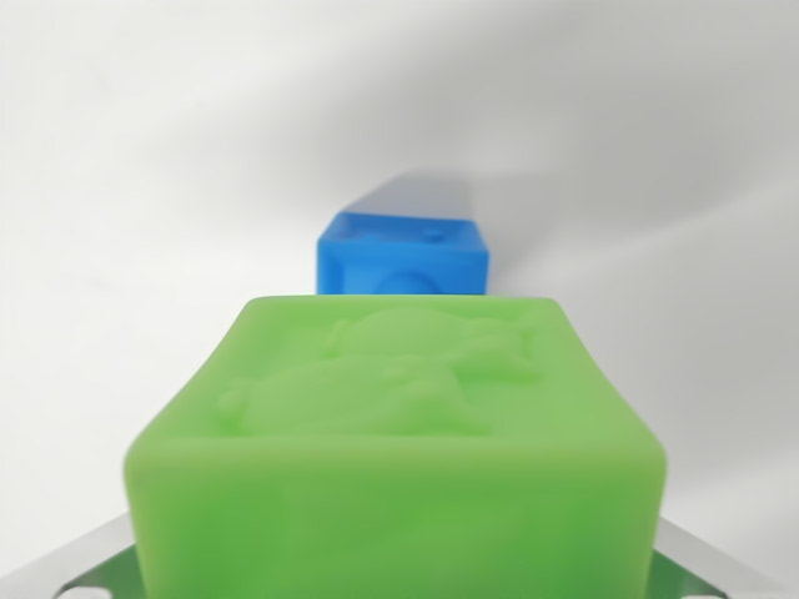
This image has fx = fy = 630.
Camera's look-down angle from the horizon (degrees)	72 deg
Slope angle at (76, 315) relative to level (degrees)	0 deg
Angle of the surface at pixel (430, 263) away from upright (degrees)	86 deg
